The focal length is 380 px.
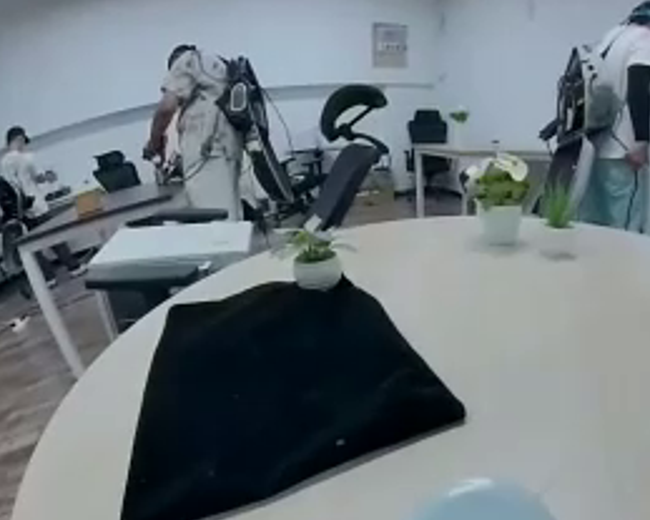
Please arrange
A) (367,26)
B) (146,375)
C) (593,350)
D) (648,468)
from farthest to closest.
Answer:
1. (367,26)
2. (146,375)
3. (593,350)
4. (648,468)

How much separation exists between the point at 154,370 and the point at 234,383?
0.11 m

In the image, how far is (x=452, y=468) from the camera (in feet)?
0.66

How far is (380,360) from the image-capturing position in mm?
305

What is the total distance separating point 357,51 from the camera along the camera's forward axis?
4820 millimetres

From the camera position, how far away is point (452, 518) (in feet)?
0.31

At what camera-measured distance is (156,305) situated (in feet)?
2.87

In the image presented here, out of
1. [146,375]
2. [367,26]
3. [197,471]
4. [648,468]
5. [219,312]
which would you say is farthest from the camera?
[367,26]

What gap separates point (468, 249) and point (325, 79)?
15.688 feet

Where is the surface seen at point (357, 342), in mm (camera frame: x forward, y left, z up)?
(338, -27, -73)

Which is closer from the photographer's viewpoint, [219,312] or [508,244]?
[219,312]

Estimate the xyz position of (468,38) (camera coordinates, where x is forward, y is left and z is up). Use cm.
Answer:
(431.9, -149.6, 277.1)

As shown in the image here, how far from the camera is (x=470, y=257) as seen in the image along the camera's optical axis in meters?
0.56

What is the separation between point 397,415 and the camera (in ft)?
0.79

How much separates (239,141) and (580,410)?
213.5 centimetres

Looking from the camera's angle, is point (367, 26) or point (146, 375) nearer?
point (146, 375)

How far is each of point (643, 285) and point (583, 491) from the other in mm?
379

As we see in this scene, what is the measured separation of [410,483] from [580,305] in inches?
12.14

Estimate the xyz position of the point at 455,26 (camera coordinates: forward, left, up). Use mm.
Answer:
(4581, -1409, 3080)

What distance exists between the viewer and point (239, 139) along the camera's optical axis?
212.6 centimetres

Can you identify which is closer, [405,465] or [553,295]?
[405,465]

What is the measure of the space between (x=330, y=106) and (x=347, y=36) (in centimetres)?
451.9

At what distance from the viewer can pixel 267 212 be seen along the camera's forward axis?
4490mm
